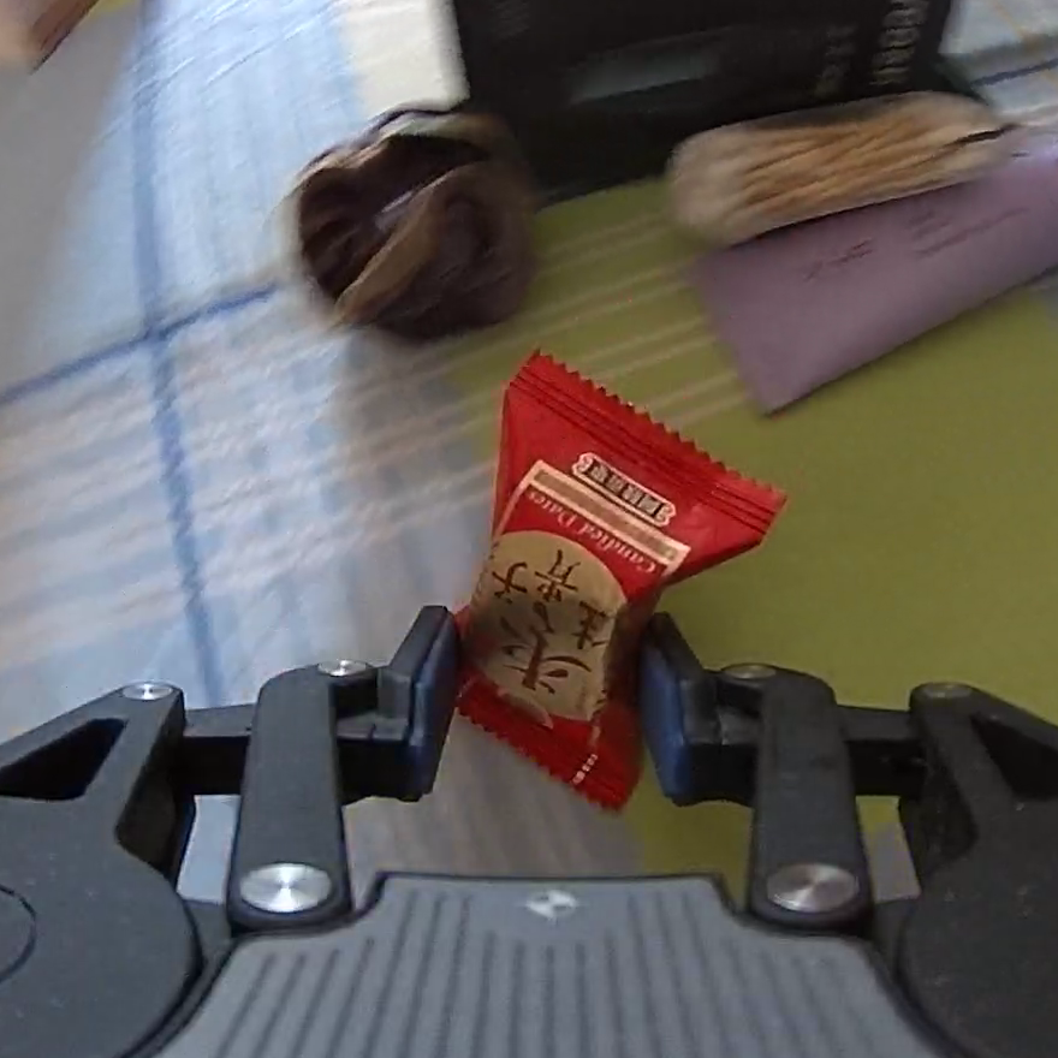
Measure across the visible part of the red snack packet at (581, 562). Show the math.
Physical size ~ 5.9 cm
Opposite edges: (491, 733), (657, 422)
Size in the image = sqrt((657 - 491)**2 + (733 - 422)**2) = 353 px
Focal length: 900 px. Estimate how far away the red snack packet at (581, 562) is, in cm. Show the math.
Distance from the camera = focal length * physical size / size in the image = 900 * 5.9 / 353 = 15.0 cm
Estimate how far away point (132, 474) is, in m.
0.202
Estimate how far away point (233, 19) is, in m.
0.284
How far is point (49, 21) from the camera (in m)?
0.282
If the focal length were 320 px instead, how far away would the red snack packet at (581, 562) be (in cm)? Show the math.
Distance from the camera = focal length * physical size / size in the image = 320 * 5.9 / 353 = 5.3 cm
